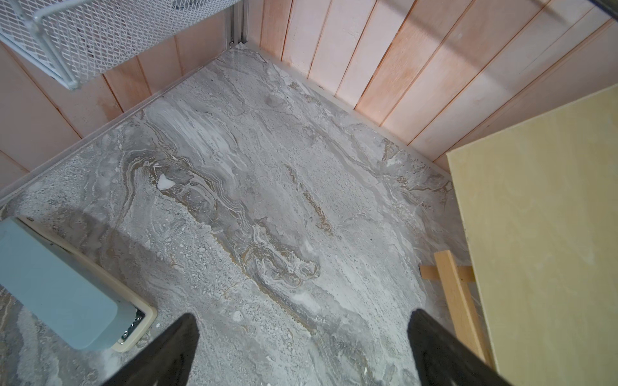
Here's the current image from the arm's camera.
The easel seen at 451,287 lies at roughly 25.3 centimetres from the camera.
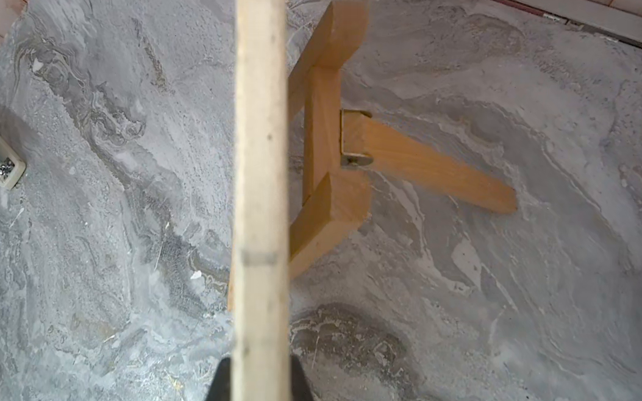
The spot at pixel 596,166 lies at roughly 36.5 centimetres from the camera.
